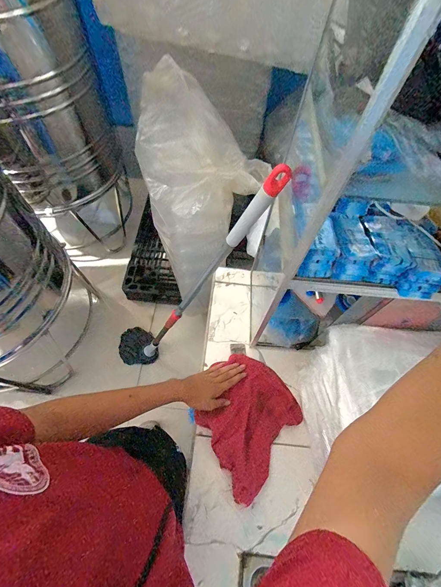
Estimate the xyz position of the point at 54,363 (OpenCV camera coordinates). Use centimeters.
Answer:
(-81.4, 35.0, 126.7)

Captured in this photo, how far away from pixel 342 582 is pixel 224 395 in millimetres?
445

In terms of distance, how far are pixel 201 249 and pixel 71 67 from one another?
85.3cm

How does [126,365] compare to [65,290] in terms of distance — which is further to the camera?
[126,365]

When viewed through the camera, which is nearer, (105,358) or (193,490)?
(193,490)

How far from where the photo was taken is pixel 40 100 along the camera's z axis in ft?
3.36

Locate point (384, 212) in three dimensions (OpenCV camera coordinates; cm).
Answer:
(25.8, -12.6, 42.1)

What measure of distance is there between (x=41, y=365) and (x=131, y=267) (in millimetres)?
686

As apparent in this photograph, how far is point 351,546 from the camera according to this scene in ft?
0.56

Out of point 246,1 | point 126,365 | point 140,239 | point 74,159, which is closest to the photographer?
point 246,1

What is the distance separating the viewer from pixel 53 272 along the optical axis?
1070mm

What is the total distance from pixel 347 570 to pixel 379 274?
13.44 inches

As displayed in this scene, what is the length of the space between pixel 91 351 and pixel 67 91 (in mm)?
1219

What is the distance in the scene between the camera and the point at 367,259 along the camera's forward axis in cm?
37.1

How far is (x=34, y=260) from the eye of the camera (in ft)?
3.22

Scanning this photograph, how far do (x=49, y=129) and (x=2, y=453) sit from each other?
1314mm

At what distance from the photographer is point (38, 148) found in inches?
45.55

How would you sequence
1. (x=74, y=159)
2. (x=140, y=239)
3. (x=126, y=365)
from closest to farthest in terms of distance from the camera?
(x=74, y=159) → (x=126, y=365) → (x=140, y=239)

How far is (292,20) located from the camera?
2.844 feet

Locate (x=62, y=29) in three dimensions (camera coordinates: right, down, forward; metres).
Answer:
(-0.552, -0.917, 0.957)

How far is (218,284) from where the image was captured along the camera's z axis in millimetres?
757

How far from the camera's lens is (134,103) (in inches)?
50.67

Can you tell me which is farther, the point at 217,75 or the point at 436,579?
the point at 217,75
